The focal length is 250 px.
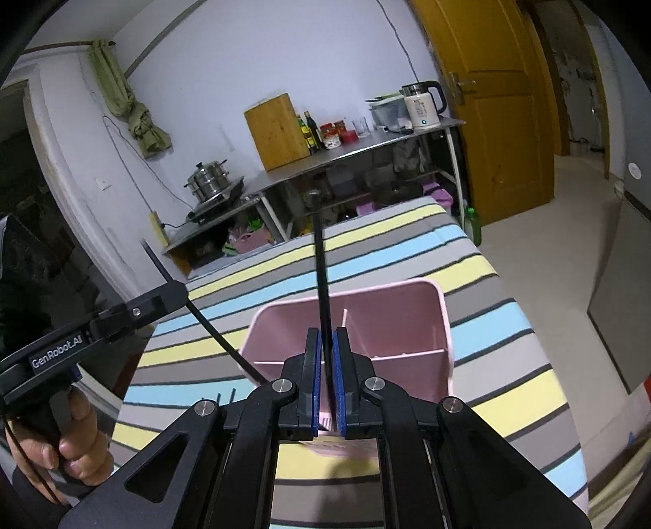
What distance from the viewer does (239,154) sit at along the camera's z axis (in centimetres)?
148.5

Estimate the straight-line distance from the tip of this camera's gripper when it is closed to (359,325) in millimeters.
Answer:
72

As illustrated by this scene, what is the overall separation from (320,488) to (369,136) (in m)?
1.50

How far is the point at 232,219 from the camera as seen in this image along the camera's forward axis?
1.37 m

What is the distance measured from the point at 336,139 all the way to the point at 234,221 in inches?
30.03

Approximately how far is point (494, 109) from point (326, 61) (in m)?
1.03

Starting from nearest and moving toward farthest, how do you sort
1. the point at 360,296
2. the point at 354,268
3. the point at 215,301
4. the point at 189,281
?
the point at 360,296 → the point at 354,268 → the point at 215,301 → the point at 189,281

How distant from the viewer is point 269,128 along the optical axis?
1349mm

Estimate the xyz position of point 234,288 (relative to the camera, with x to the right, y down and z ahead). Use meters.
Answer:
(-0.206, 0.034, 0.556)

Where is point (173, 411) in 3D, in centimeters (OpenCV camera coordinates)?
(-25.9, 23.8, 32.7)

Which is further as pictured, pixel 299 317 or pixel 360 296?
pixel 299 317

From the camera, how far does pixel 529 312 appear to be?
853 millimetres

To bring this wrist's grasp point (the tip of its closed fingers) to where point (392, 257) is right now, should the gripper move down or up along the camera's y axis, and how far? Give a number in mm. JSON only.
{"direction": "up", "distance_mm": 64}

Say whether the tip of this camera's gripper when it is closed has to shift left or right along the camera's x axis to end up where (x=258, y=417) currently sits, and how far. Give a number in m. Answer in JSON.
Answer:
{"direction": "left", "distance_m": 0.020}

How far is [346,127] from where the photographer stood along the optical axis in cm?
137.1

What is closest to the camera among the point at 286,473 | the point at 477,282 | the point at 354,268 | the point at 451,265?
the point at 286,473

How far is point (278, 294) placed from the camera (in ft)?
1.53

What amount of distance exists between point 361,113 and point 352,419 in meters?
1.65

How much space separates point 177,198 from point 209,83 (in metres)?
0.87

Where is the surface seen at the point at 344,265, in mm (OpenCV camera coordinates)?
(38, -15, 456)

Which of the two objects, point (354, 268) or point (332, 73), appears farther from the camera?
point (332, 73)

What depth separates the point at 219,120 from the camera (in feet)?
4.36

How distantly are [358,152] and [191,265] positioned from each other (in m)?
1.26

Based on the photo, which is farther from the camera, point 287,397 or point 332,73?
point 332,73

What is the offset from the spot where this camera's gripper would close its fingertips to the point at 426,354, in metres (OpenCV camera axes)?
(0.062, 0.013, 0.010)

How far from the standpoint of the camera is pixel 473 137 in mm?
1046

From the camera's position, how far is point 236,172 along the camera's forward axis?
156.0cm
